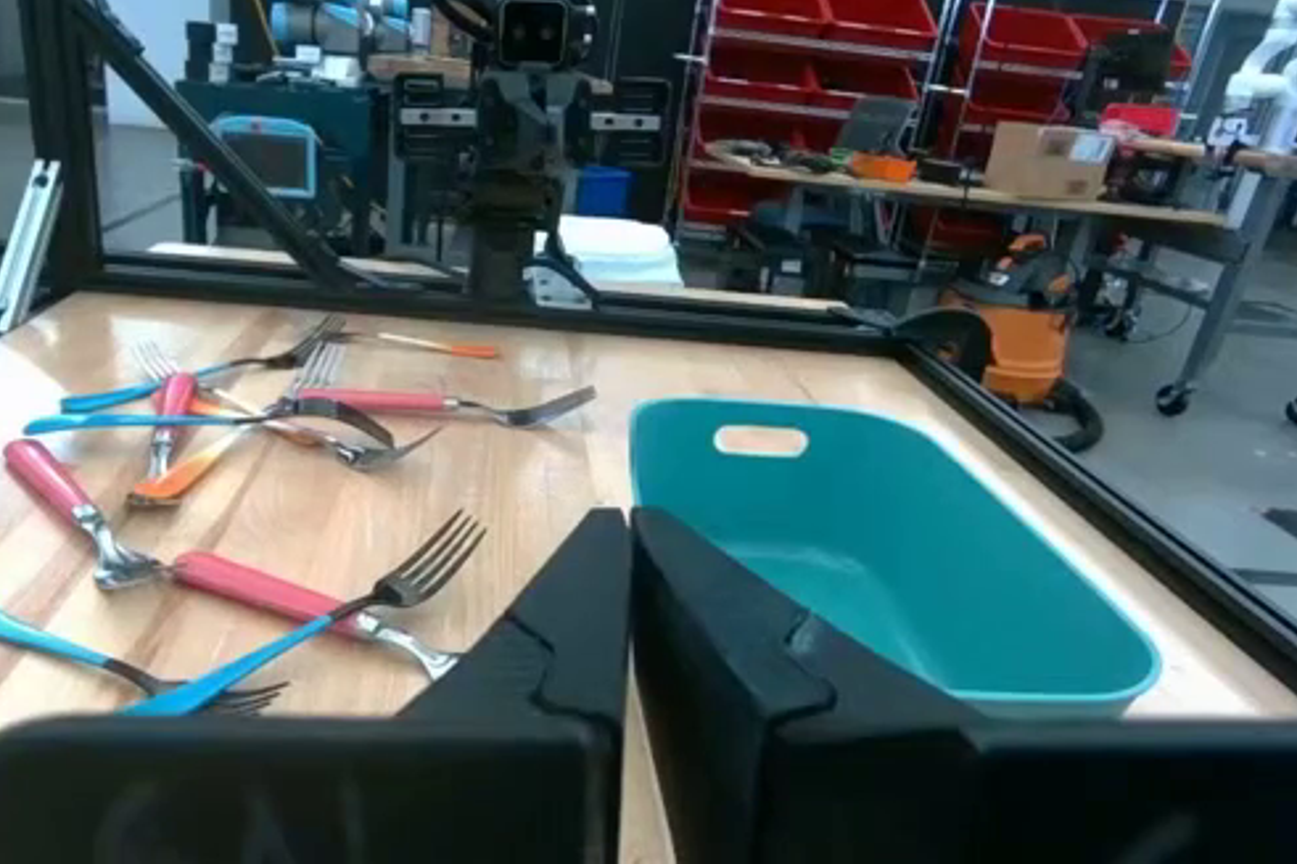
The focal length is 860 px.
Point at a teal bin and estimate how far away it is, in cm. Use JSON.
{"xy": [857, 519], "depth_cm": 41.4}
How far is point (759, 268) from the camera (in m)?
2.96
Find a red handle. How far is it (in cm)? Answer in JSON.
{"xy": [204, 572], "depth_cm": 36.6}
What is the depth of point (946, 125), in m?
4.25
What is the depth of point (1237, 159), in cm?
278.0
